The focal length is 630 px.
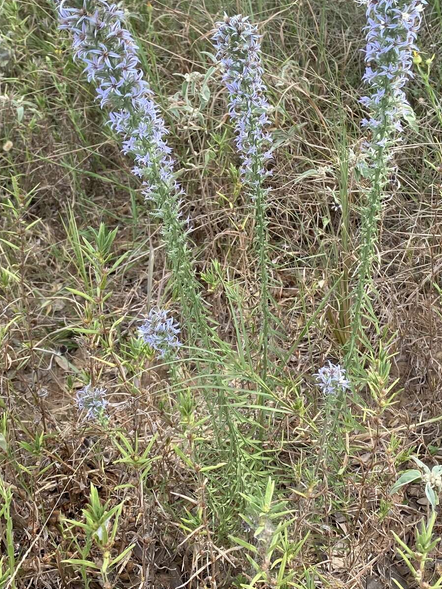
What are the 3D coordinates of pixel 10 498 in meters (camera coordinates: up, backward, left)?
(-0.52, -1.74, 0.54)

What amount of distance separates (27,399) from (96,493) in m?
0.96

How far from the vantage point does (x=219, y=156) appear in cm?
268

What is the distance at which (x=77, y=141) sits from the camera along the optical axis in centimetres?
295

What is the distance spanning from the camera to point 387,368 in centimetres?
174

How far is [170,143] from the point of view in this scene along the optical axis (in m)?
2.89

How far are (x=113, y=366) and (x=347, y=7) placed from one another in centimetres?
229

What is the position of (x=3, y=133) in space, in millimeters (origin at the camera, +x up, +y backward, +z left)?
(769, -2998, 1033)

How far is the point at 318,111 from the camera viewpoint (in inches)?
103

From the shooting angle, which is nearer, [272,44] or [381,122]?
[381,122]

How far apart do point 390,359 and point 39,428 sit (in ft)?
4.00

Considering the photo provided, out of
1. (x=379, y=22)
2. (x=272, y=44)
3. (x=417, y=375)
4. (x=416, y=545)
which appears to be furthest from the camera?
(x=272, y=44)

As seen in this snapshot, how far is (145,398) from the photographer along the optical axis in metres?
1.84

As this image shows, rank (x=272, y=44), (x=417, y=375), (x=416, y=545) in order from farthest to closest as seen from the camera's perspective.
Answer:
(x=272, y=44) → (x=417, y=375) → (x=416, y=545)

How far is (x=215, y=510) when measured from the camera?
5.86 ft

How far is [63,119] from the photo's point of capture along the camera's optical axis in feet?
9.63

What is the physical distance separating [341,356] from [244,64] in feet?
3.66

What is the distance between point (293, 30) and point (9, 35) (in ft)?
4.52

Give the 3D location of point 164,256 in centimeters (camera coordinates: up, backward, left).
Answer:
(16, -265, 24)

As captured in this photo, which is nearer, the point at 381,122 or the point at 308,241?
the point at 381,122

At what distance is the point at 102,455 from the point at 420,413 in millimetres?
1046

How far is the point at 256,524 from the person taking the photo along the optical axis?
1.59 m

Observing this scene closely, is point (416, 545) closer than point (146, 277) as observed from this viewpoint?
Yes
